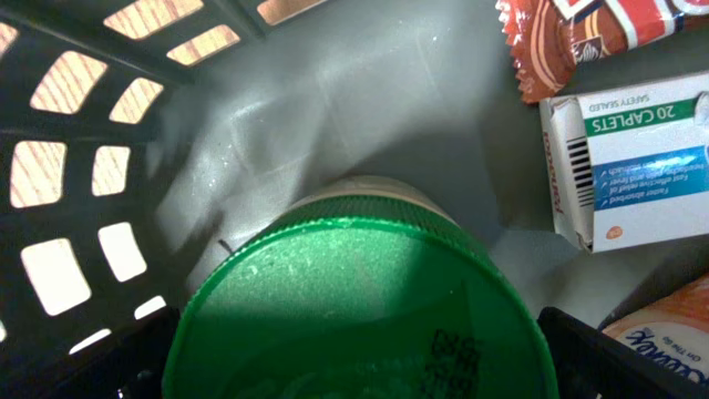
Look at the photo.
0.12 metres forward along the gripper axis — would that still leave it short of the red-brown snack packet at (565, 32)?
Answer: no
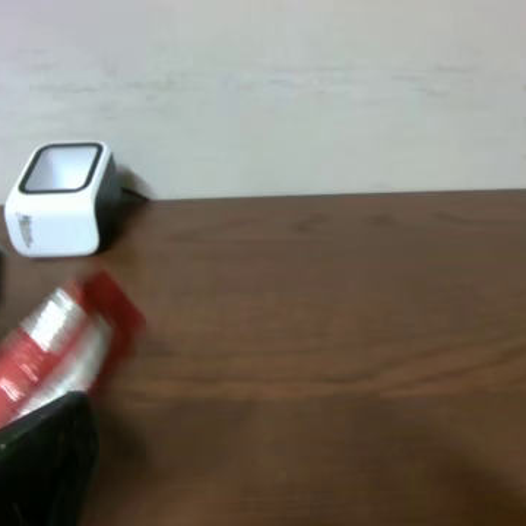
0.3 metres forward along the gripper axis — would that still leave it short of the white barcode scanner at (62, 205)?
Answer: yes
